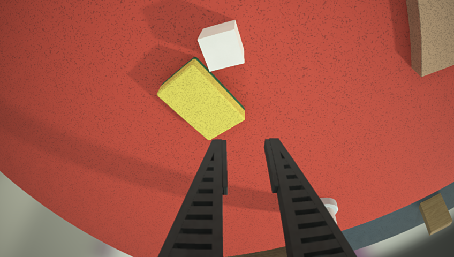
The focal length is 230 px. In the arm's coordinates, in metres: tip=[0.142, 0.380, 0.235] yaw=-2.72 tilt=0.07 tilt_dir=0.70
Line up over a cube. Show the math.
Cube: at (221, 45)
Going straight down, the gripper lands at: (242, 29)
Error right in the picture ≈ -0.020 m
Error up in the picture ≈ -0.006 m
Picture right, in the arm's axes = (cos(yaw), sin(yaw)) = (cos(-2.72), sin(-2.72)) = (-0.912, -0.409)
Picture up, in the arm's axes = (-sin(yaw), cos(yaw)) = (0.409, -0.912)
Move = error right × picture right + error up × picture up = -0.020 × (-0.912, -0.409) + (-0.006) × (0.409, -0.912) = (0.016, 0.014) m
Goal = tip + move = (0.142, 0.380) + (0.016, 0.014) = (0.158, 0.394) m
Distance to move = √(0.016² + 0.014²) = 0.021 m
Already lined up (within 0.02 m)? 0.021 ≥ 0.02, so no
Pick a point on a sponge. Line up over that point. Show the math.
Sponge: at (201, 99)
Going straight down, the gripper lands at: (242, 29)
Error right in the picture ≈ -0.049 m
Error up in the picture ≈ -0.082 m
Picture right, in the arm's axes = (cos(yaw), sin(yaw)) = (cos(-2.72), sin(-2.72)) = (-0.912, -0.409)
Picture up, in the arm's axes = (-sin(yaw), cos(yaw)) = (0.409, -0.912)
Move = error right × picture right + error up × picture up = -0.049 × (-0.912, -0.409) + (-0.082) × (0.409, -0.912) = (0.011, 0.095) m
Goal = tip + move = (0.142, 0.380) + (0.011, 0.095) = (0.153, 0.475) m
Distance to move = √(0.011² + 0.095²) = 0.096 m
Already lined up (within 0.02 m)? 0.096 ≥ 0.02, so no
